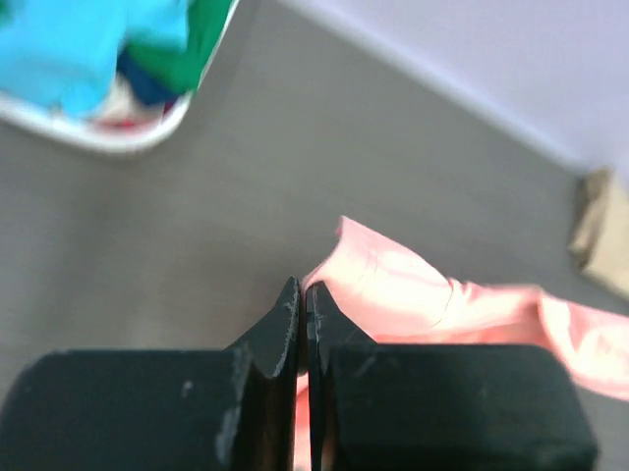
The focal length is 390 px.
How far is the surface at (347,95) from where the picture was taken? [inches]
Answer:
I'd say 23.4 inches.
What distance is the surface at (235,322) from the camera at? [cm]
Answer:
It's roughly 44.9 centimetres from the lens.
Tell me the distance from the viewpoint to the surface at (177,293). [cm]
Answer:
I'd say 43.1 centimetres.
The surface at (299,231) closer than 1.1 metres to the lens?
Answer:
Yes
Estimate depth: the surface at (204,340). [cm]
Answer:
Around 43.2 centimetres.
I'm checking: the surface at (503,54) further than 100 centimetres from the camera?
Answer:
No
